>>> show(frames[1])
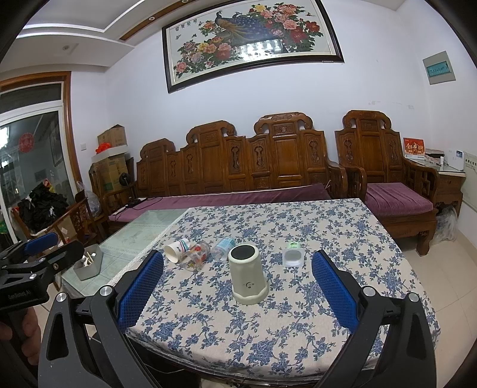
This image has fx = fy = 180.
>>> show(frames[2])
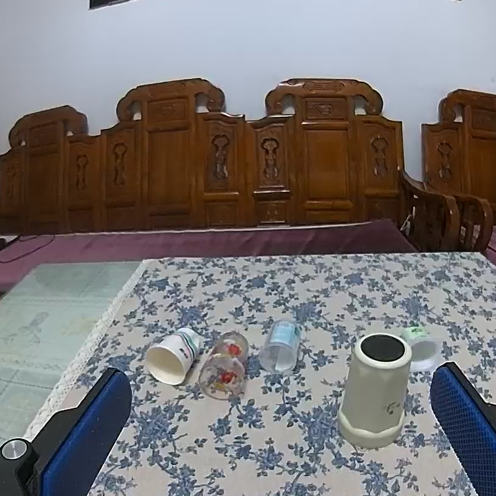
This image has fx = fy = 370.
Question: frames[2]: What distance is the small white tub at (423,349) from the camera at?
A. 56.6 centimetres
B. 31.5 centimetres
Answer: A. 56.6 centimetres

